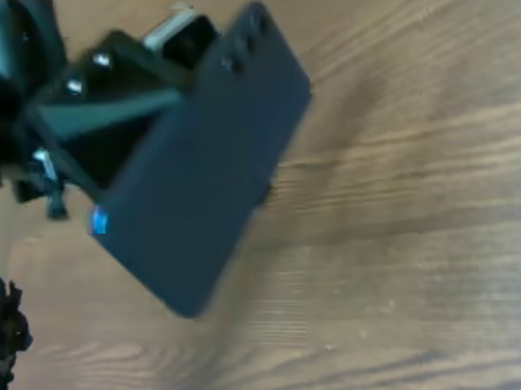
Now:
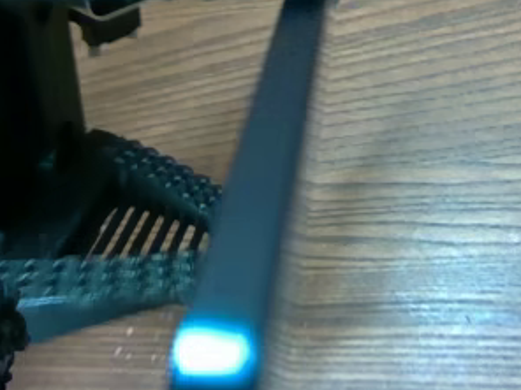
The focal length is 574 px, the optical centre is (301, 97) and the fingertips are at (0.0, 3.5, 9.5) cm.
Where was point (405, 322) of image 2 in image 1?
[457, 225]
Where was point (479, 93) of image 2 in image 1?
[508, 44]
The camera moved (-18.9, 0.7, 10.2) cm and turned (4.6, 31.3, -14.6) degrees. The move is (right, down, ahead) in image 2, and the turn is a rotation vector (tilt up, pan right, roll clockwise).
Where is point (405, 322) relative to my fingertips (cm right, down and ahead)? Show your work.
In image 1: (457, 225)
Lens distortion: small
Corrected for the turn = (457, 225) rotated by (-4.6, -31.3, 14.6) degrees = (92, 273)
Disparity in x = 92 - 405 = -313 px
Pixels from centre = 92 - 301 = -209 px
Depth = (focal length * move right - pixels from centre * move ahead) / disparity = (574 * (-18.9) - (-209) * 10.2) / (-313) = (-10848.6 - (-2131.8)) / (-313) = -8716.8 / (-313) = 27.8 cm
Right of the camera = (x - centre x) * depth / focal length = (405 - 301) * 27.8 / 574 = 5.0 cm
Down from the camera = (y - centre y) * depth / focal length = (322 - 97) * 27.8 / 574 = 10.9 cm
From the fingertips = (right, down, depth) - fingertips = (5.0, 10.9, 27.8) - (0.0, 3.5, 9.5) = (5.0, 7.4, 18.3) cm
Between the fingers? no
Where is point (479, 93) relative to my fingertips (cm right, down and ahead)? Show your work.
In image 1: (508, 44)
Lens distortion: small
Corrected for the turn = (508, 44) rotated by (-4.6, -31.3, 14.6) degrees = (188, 104)
Disparity in x = 188 - 479 = -291 px
Pixels from centre = 188 - 301 = -113 px
Depth = (focal length * move right - pixels from centre * move ahead) / disparity = (574 * (-18.9) - (-113) * 10.2) / (-291) = (-10848.6 - (-1152.6)) / (-291) = -9696 / (-291) = 33.3 cm
Right of the camera = (x - centre x) * depth / focal length = (479 - 301) * 33.3 / 574 = 10.3 cm
Down from the camera = (y - centre y) * depth / focal length = (93 - 97) * 33.3 / 574 = -0.2 cm
From the fingertips = (right, down, depth) - fingertips = (10.3, -0.2, 33.3) - (0.0, 3.5, 9.5) = (10.3, -3.7, 23.8) cm
Between the fingers? no
